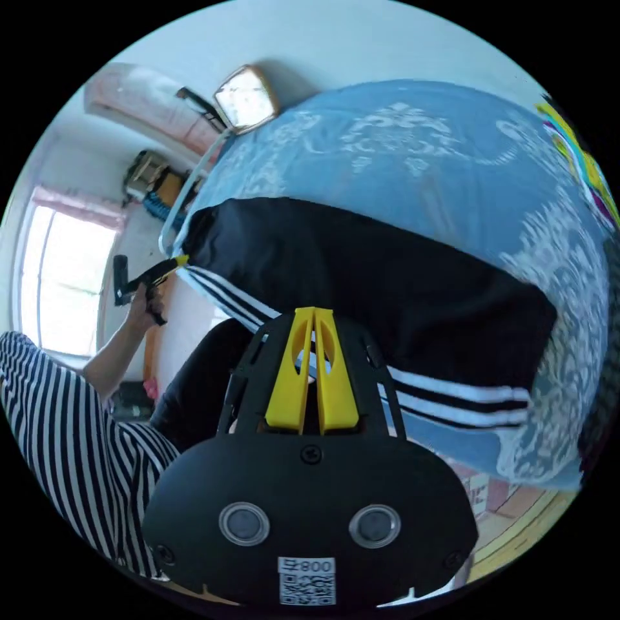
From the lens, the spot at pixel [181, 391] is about 300 millimetres away.
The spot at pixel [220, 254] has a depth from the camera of 421 millimetres.
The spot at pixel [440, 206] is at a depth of 198 millimetres.
